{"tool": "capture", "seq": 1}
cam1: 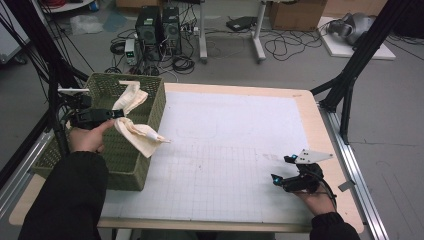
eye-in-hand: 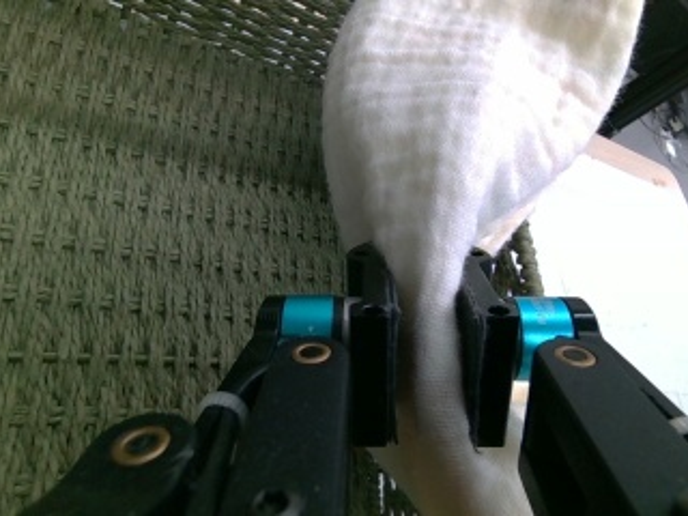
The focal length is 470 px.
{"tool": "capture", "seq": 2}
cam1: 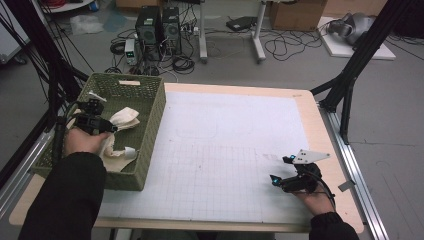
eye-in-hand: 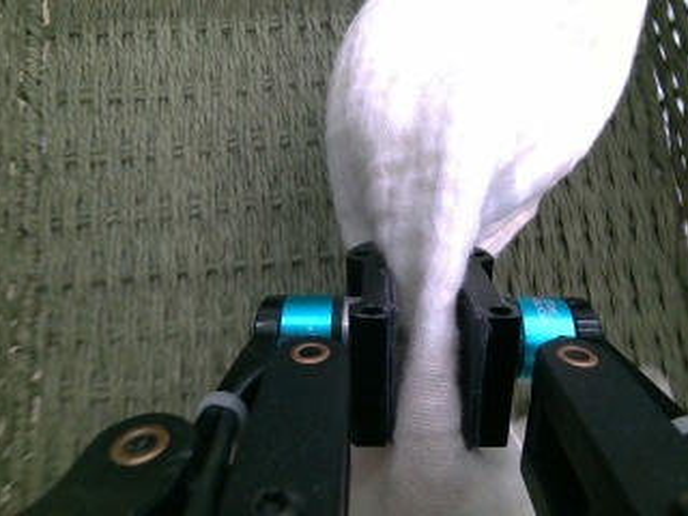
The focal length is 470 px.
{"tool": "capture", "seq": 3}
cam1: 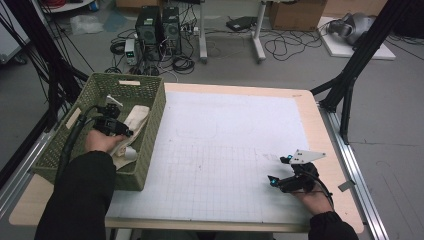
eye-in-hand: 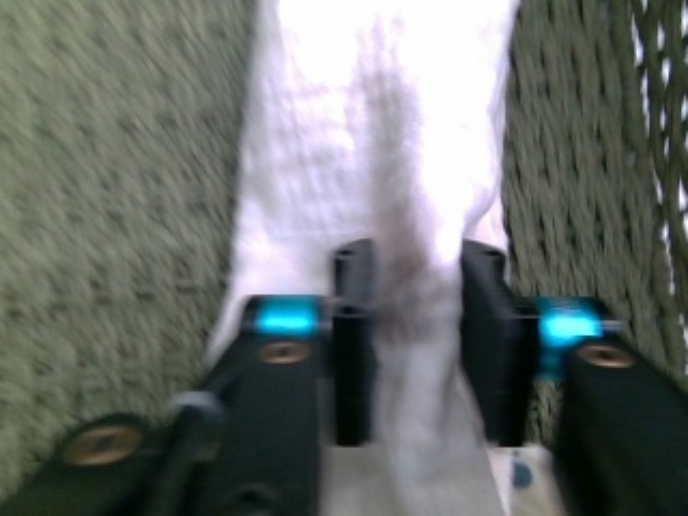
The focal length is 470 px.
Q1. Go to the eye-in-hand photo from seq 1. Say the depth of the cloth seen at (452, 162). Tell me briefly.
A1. Approximately 10.1 cm.

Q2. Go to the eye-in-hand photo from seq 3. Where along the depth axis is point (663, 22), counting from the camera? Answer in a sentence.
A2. Its depth is about 12.9 cm.

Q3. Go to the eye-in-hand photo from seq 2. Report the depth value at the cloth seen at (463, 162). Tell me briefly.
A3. Somewhere near 9.8 cm.

